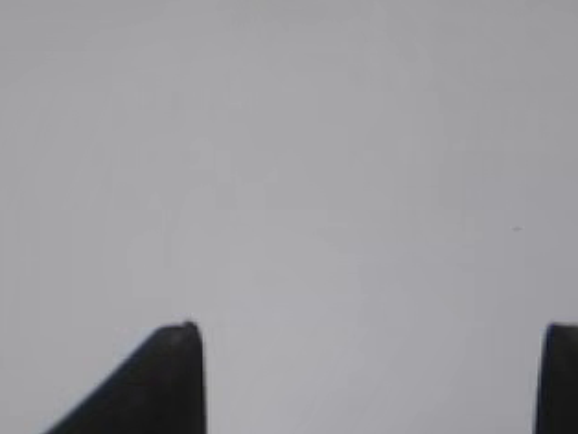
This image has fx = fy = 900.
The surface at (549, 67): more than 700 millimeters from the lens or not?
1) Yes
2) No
2)
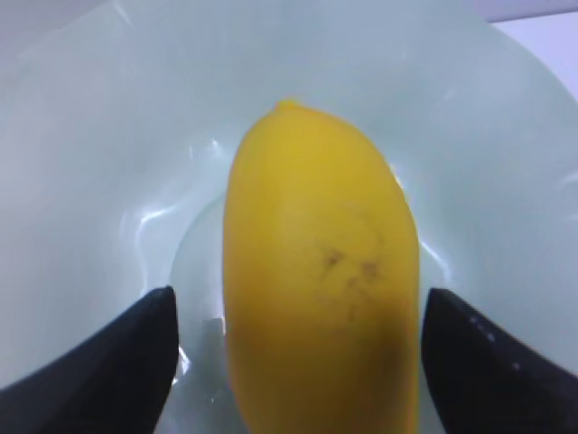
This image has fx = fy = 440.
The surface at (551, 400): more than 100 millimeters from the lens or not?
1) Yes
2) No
2)
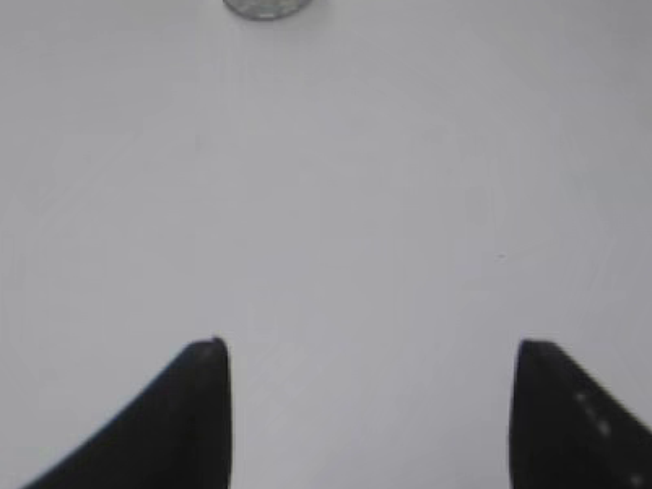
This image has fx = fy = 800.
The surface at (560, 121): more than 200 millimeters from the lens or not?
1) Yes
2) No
1)
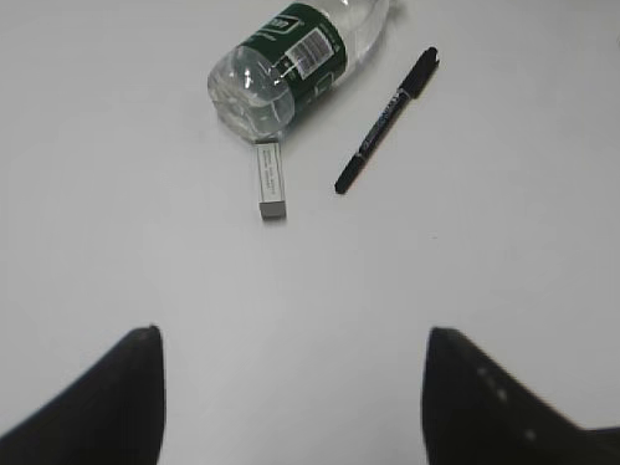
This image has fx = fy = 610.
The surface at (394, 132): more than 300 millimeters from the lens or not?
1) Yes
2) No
1)
